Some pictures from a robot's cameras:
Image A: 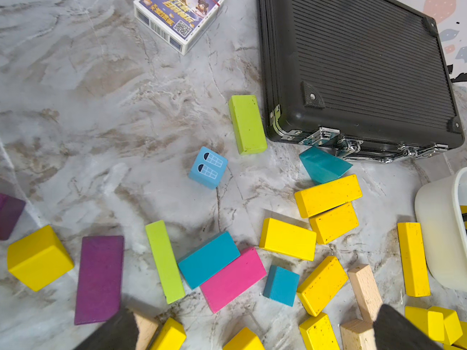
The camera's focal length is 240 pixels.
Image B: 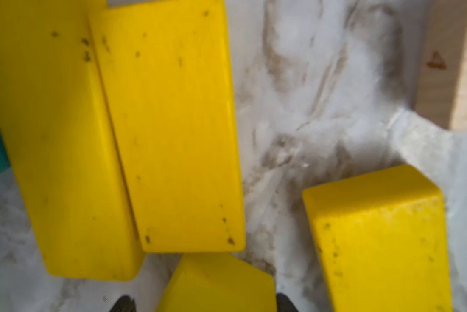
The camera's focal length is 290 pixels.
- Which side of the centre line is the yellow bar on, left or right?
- right
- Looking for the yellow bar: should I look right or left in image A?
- right
